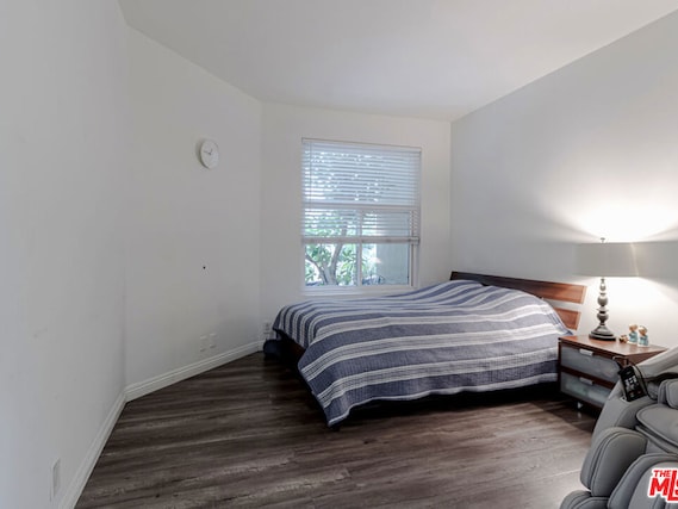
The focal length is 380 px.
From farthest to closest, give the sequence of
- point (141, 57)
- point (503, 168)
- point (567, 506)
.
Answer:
point (503, 168) > point (141, 57) > point (567, 506)

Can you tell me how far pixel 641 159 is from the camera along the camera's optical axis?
2.79m

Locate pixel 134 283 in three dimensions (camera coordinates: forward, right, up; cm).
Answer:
(279, -152, -21)

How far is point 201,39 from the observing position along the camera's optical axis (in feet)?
9.52

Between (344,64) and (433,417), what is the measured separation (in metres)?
2.88

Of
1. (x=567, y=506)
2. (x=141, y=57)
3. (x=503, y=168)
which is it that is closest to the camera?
(x=567, y=506)

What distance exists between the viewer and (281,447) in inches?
85.9

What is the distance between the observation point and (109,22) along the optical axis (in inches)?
88.5

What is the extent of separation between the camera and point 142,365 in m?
2.85

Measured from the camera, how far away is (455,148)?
4.81 meters

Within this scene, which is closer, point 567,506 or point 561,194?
point 567,506

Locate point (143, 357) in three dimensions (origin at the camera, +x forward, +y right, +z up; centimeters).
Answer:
(286, -148, -78)

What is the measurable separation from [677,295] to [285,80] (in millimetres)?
3453

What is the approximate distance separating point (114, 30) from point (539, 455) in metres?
3.59

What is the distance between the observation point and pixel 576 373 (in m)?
2.81

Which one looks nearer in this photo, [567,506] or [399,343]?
[567,506]

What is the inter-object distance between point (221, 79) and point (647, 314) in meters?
3.93

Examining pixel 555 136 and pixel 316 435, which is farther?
pixel 555 136

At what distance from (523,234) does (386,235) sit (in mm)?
1534

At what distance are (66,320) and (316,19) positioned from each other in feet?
7.83

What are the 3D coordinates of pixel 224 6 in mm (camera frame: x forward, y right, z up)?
(2486, -749, 1619)

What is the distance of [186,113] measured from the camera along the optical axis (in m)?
3.23

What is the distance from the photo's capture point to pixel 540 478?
196cm
